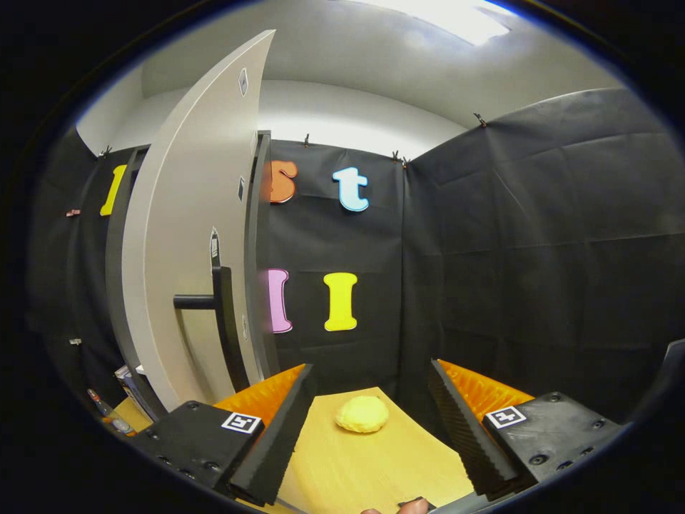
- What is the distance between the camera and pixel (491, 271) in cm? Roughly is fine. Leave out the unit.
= 58
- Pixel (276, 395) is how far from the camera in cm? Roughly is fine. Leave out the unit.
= 10
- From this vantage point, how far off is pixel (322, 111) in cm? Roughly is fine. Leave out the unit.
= 111
